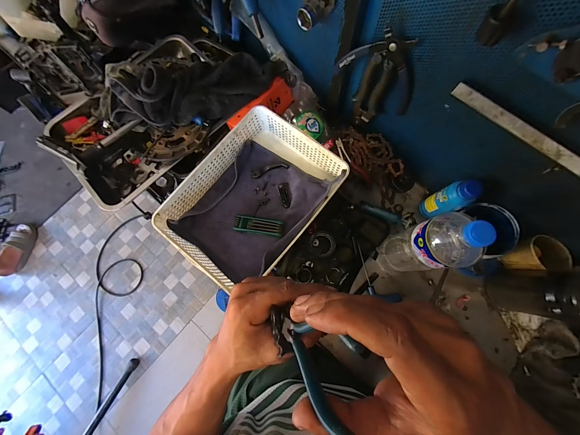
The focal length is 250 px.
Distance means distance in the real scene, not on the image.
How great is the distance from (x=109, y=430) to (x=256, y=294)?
1.598 meters

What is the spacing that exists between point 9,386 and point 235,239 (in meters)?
1.704

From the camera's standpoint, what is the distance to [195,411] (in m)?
0.261

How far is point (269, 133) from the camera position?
584 millimetres

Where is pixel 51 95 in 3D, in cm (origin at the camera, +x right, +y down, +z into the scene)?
(-63.6, -32.4, 65.6)

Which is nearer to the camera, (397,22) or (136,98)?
(397,22)

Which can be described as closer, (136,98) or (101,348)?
(136,98)

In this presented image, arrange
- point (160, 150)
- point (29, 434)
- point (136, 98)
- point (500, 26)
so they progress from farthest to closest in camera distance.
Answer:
point (29, 434)
point (160, 150)
point (136, 98)
point (500, 26)

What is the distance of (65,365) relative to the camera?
4.234 feet

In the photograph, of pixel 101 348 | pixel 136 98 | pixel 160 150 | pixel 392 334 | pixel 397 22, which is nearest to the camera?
pixel 392 334

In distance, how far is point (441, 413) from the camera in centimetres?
11.6

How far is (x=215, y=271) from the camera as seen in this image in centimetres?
48.0

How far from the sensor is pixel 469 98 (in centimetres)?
33.1

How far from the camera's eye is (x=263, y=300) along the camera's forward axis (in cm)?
22.0

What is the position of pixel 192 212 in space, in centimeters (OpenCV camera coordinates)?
(-21.4, -1.1, 54.2)

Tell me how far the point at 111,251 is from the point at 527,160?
177.0cm

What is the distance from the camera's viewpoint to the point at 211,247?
53.6cm

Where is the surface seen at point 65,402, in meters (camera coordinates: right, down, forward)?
(-1.127, 0.932, 1.237)

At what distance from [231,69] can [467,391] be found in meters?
0.619

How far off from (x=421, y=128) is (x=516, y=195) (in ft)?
0.655

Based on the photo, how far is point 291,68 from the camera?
0.555 m

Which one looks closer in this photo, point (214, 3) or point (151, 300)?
point (214, 3)

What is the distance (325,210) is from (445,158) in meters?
0.258
